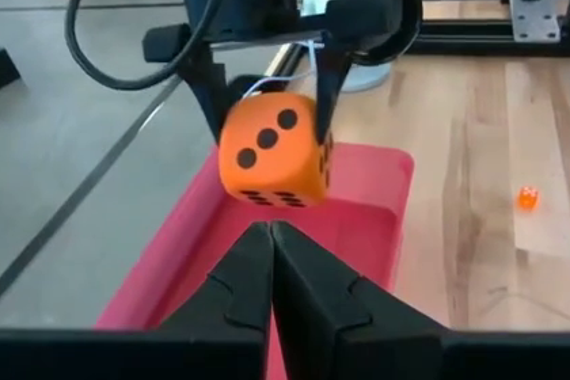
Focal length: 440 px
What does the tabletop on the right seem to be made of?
It seems to be made of light-coloured wood.
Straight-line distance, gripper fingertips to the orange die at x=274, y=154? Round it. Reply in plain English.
9 in.
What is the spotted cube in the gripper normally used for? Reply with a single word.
Games
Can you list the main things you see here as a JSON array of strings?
["large orange die", "small orange die", "pink tray", "black robot grippers", "black cable", "wooden tabletop"]
